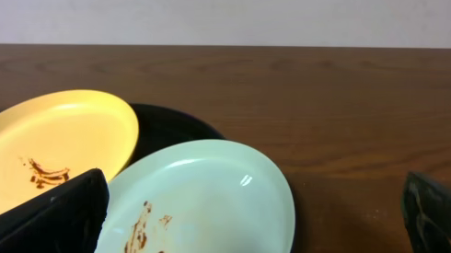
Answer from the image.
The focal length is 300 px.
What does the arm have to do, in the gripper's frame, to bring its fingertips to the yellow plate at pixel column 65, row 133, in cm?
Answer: 20.9 cm to the left, 11.4 cm down, 20.8 cm forward
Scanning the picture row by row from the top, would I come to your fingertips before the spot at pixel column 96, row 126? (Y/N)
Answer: N
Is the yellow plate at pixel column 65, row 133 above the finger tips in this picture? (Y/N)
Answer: Y
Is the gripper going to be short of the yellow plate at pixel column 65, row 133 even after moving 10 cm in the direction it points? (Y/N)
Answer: Y
